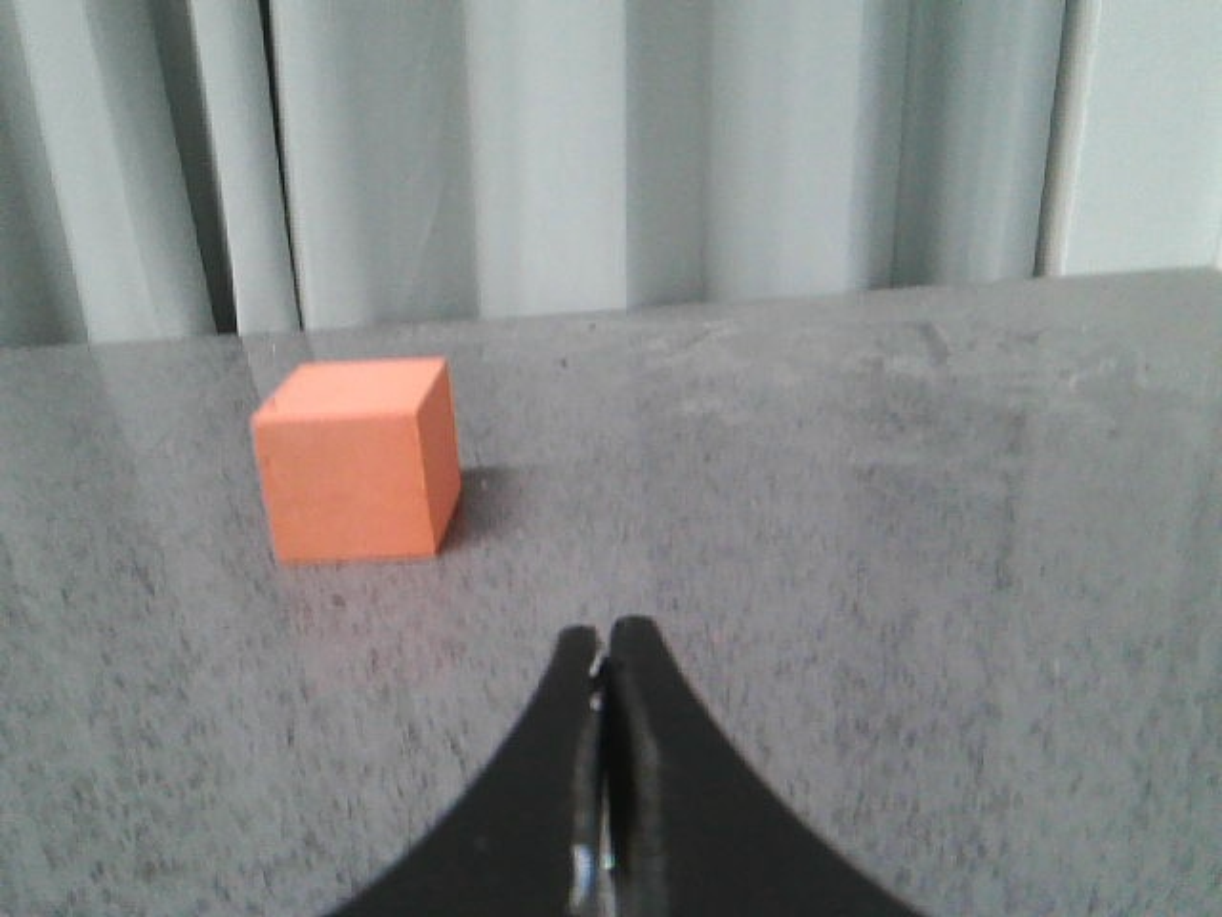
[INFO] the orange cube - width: 0.078 m
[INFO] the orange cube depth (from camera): 0.342 m
